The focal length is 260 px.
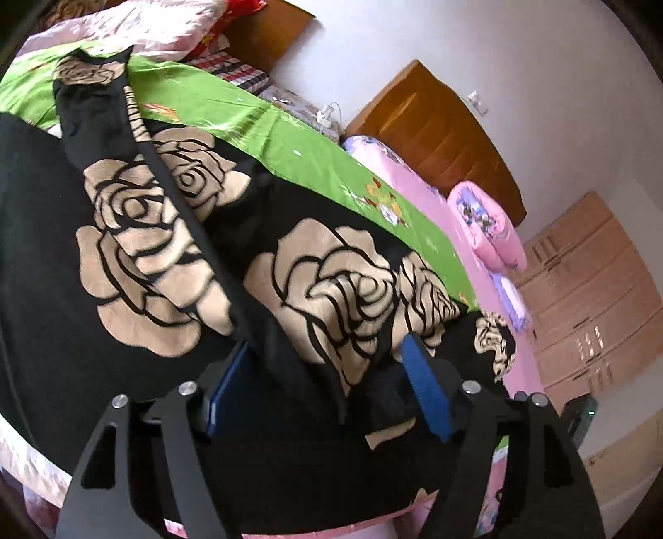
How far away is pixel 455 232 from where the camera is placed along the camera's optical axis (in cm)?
124.7

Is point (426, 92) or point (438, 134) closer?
point (426, 92)

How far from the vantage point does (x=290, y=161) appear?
0.329 m

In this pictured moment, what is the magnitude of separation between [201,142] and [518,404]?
270 millimetres

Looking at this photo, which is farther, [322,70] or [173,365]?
[322,70]

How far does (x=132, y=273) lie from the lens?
0.352 ft

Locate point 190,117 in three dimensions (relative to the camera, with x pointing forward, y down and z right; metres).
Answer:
(0.241, -0.194, -0.174)

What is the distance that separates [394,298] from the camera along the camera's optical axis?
8.05 inches

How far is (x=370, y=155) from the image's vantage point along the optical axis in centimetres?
112.1

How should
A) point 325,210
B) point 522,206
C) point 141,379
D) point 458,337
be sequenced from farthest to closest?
point 522,206 > point 458,337 > point 325,210 > point 141,379

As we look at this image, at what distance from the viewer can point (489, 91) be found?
1.152 m

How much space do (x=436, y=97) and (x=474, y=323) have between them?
144.0 cm

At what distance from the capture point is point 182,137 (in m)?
0.174

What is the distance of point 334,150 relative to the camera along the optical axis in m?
0.464

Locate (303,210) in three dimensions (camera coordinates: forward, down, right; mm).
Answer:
(213, -53, -23)

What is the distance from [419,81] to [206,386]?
1634mm

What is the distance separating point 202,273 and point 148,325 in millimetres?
41

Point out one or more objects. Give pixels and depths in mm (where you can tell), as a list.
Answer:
- pink bed (419,195)
- wooden headboard (439,137): 1343 mm
- wardrobe (601,282)
- pants (137,232): 106 mm
